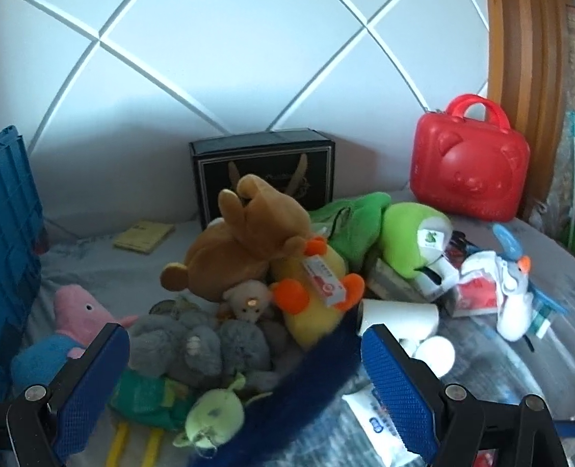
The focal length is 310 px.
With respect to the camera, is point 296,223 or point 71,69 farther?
point 71,69

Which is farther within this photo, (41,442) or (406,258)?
(406,258)

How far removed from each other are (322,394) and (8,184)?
1.681 feet

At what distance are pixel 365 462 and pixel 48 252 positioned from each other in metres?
0.72

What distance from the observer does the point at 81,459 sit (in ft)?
0.71

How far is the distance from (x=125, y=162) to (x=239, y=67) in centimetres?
31.8

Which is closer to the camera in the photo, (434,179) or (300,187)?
(300,187)

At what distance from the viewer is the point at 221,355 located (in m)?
0.31

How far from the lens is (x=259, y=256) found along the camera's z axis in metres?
0.37

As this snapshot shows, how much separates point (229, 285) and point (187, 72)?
454 mm

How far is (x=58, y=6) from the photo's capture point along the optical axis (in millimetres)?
378

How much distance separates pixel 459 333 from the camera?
40.6cm

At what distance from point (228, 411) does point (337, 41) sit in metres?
0.72

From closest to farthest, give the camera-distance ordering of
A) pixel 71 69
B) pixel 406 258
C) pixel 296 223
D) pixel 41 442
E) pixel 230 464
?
pixel 41 442 → pixel 230 464 → pixel 296 223 → pixel 406 258 → pixel 71 69

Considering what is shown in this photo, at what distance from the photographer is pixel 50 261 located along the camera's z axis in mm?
528

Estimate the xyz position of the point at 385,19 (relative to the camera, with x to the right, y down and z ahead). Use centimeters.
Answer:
(25.9, -52.2, 61.9)

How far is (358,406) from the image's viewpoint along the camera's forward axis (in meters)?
0.31

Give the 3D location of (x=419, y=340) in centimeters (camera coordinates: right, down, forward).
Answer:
(16.6, 12.9, 35.1)

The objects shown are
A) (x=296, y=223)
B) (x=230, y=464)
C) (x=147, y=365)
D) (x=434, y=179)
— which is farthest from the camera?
(x=434, y=179)

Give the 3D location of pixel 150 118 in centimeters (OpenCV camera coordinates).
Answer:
(-27.7, -24.0, 57.5)

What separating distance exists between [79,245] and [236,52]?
545 millimetres

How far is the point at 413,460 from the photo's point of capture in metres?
0.25

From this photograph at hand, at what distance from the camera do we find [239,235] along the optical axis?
0.37 meters
